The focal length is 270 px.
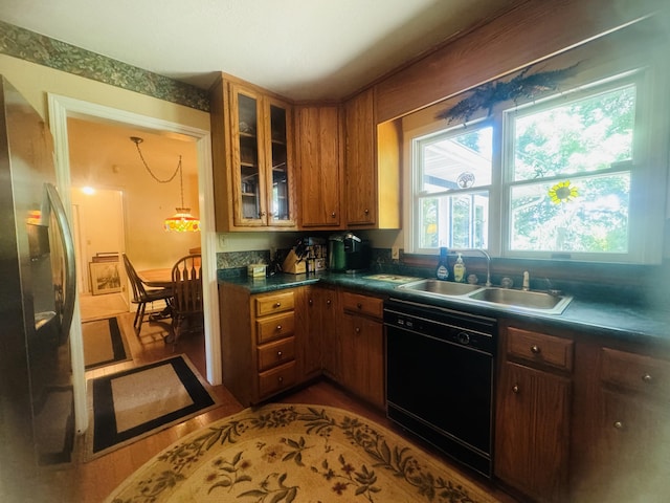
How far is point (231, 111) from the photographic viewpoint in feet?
6.75

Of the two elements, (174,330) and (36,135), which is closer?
(36,135)

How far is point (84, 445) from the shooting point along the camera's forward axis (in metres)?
1.66

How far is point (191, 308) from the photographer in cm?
330

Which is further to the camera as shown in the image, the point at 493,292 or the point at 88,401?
the point at 88,401

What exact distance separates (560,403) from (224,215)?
2.28 metres

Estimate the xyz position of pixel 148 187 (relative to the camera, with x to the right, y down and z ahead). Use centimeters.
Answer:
(-352, -121, 507)

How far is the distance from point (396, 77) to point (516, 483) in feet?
8.19

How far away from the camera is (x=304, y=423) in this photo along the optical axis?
6.05 ft

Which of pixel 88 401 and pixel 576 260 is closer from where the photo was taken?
pixel 576 260

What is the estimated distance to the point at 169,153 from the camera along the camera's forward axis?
4.02 meters

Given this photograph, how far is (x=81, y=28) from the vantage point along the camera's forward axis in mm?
1552

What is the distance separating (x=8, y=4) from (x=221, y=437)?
105 inches

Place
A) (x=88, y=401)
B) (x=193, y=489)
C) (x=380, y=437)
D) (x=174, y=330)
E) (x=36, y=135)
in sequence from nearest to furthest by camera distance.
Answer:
(x=36, y=135)
(x=193, y=489)
(x=380, y=437)
(x=88, y=401)
(x=174, y=330)

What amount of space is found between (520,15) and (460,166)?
0.90 m

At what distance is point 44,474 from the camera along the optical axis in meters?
1.02

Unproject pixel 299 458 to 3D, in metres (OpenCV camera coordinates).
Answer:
(-0.20, 1.20, 1.56)

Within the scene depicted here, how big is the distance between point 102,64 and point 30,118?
1043 mm

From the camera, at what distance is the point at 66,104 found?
5.51 feet

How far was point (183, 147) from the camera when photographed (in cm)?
372

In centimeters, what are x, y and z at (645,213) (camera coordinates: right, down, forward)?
(156, -19, 135)

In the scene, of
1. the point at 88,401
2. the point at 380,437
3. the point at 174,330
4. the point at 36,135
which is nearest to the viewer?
the point at 36,135

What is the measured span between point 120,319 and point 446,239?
15.6ft
